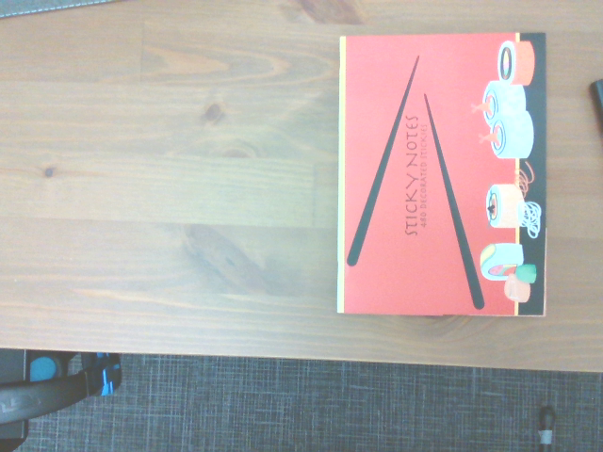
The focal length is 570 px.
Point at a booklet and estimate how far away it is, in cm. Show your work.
Pixel: (438, 173)
Edges: (441, 34), (441, 314)
Span in pixels = 314 − 34 = 280 px
Real span ≈ 17.8 cm
Depth = focal length × real span ÷ span in pixels = 570 × 17.8 ÷ 280 = 36.2 cm
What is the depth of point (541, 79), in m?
0.360
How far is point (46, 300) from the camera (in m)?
0.371
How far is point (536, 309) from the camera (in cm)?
35.9
